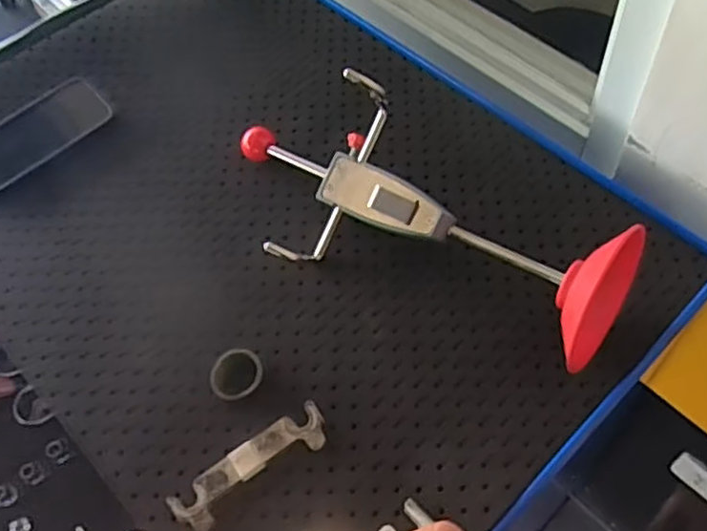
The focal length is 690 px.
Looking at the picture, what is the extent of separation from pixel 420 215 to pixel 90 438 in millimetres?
304

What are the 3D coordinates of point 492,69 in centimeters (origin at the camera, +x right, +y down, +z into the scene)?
(15.5, -21.7, 75.4)

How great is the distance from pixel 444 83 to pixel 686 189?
253 millimetres

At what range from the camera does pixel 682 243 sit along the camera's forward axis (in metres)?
0.559

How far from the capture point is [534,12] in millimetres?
1396

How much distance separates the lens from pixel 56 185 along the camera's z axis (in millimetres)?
661

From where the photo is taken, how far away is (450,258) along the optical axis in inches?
22.99

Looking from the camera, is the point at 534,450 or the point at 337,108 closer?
the point at 534,450

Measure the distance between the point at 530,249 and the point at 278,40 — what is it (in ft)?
1.190

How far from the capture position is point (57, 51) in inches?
29.23

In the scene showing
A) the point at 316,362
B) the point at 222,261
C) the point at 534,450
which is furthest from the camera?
the point at 222,261

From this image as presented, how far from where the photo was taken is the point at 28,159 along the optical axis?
677 millimetres

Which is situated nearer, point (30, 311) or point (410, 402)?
point (410, 402)

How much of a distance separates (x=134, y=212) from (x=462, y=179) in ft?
0.981

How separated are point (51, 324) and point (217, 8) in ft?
1.284

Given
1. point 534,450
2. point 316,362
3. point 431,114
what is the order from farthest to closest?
point 431,114 > point 316,362 > point 534,450

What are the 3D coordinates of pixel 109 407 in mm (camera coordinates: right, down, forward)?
(-187, 110, 542)

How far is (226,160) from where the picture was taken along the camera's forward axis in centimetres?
65.9

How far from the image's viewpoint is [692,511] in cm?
112.2

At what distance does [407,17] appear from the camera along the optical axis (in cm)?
82.0

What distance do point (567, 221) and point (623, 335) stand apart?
0.381 ft

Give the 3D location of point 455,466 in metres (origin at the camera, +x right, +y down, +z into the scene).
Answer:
(0.074, 0.144, 0.485)

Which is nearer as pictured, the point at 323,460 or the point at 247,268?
the point at 323,460
